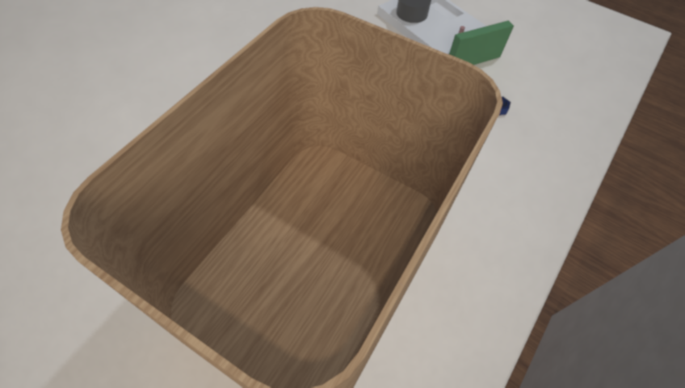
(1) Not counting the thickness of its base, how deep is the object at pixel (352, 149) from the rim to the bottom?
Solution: approx. 15.3 centimetres
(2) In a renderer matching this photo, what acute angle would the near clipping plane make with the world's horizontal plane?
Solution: approx. 33°
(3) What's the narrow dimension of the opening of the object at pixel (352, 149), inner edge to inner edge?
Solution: approx. 15.7 centimetres
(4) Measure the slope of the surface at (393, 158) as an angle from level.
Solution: approx. 90°
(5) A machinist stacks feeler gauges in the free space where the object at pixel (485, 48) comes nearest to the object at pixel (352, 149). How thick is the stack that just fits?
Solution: approx. 17.7 centimetres
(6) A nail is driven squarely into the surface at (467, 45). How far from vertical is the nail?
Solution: approx. 90°
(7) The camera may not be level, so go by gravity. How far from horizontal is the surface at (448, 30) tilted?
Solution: approx. 0°
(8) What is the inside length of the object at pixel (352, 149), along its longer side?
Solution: approx. 22.1 centimetres
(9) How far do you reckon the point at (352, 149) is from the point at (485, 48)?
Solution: approx. 22.2 centimetres
